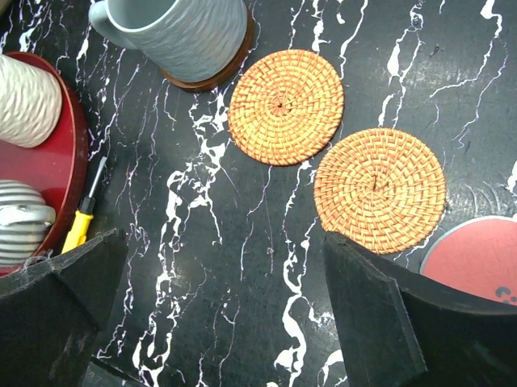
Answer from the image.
**If a grasp were aimed at the exact centre of this view, on which side of the red coaster at (497, 258) would the gripper close, left or right?**
Left

**To push the cream mug at (2, 100) toward the gripper, which side of it should your hand go on, left or right, as seen from the camera?**
Left

**With the camera turning leftward, would whatever is at the centre of the current view leave the shot earlier or later than the cream mug at (2, 100)?**
Earlier

**If the gripper's shell got scuffed by the ribbed grey mug at (0, 217), which side, left or right in the camera's view, would the scuff most likely be on?**
Left

